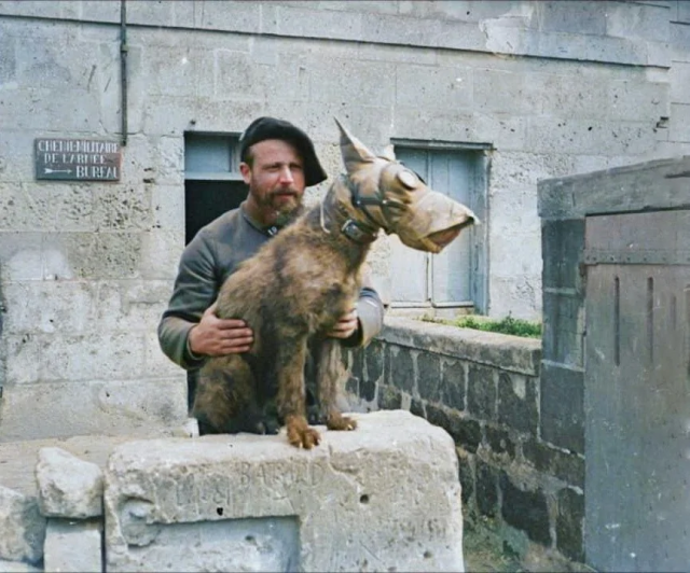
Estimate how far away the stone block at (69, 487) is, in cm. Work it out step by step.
Endpoints: (59, 447), (59, 518)
Physical span ≈ 22.9 cm
Apparent span = 518 - 447 = 71 px
Focal length ≈ 800 px
Depth = focal length * physical span / apparent span = 800 * 22.9 / 71 = 258.0 cm
